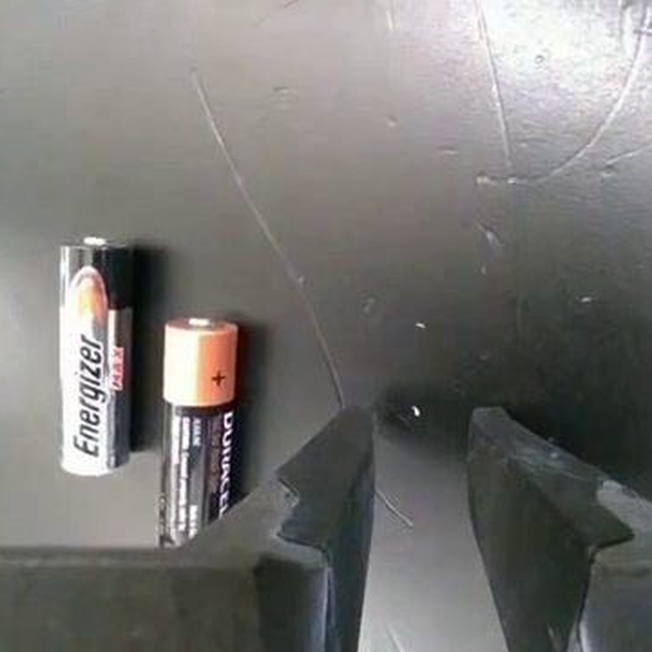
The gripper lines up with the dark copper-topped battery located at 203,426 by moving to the left.
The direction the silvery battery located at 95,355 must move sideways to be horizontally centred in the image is right.
